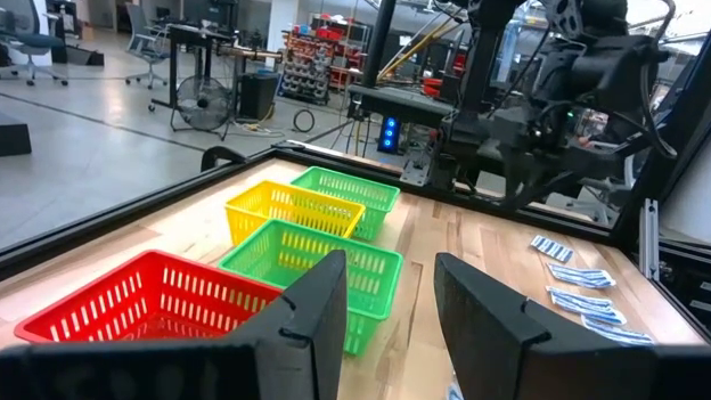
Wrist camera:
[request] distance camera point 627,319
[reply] About 47.4 cm
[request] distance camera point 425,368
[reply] About 34.0 cm
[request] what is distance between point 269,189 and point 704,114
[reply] About 71.1 cm
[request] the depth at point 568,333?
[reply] About 6.1 cm
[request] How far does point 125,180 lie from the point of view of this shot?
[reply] About 222.8 cm
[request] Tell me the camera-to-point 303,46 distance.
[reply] About 395.2 cm
